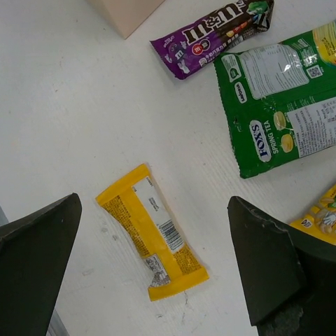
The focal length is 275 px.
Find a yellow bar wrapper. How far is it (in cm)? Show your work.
Pixel: (151, 241)
Opposite edges: (119, 179), (182, 291)
Size in the image = √((182 − 119)² + (291 − 179)²) = 129 px
True size ≈ 13.4 cm
Depth = focal length × true size ÷ size in the image = 275 × 13.4 ÷ 129 = 28.6 cm
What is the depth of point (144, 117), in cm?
31.5
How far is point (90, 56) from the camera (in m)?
0.327
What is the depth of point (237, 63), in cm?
28.4
